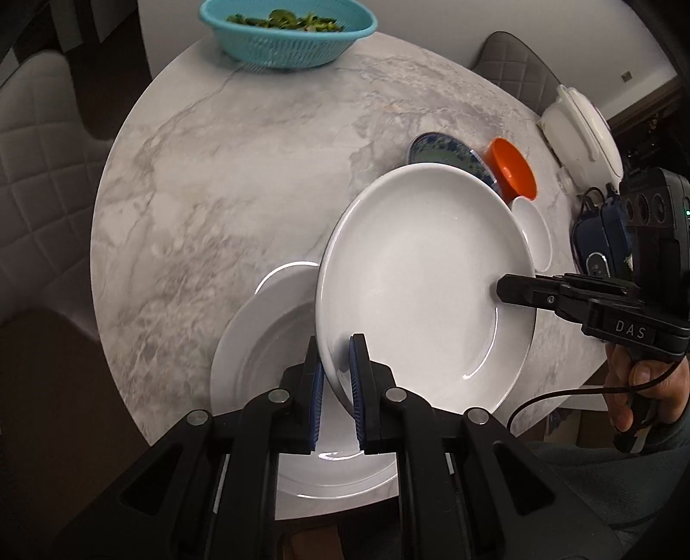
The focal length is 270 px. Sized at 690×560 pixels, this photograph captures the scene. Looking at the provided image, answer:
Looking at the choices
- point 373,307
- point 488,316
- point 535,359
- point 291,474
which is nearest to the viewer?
point 373,307

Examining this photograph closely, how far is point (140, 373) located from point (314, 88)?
1.334 ft

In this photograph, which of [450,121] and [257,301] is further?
[450,121]

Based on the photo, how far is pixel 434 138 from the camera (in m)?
0.283

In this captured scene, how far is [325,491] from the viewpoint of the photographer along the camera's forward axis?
21.1 centimetres

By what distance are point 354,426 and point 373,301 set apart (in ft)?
0.554

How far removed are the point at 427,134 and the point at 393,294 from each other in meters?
0.243

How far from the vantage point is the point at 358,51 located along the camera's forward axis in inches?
14.37

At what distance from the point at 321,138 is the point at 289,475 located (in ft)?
1.199

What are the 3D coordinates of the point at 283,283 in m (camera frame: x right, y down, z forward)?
(-0.044, 0.006, 0.219)

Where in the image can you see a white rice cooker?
(581, 125)

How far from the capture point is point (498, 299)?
163 millimetres

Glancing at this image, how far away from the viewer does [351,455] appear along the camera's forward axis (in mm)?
227

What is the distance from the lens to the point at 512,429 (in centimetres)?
29.8

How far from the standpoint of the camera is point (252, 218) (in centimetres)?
24.9

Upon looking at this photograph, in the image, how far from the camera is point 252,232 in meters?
0.246

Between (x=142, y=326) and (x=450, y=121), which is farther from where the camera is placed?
(x=450, y=121)

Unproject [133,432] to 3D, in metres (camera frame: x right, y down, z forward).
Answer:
(-0.223, 0.172, 0.190)

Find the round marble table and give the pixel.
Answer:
(215, 172)
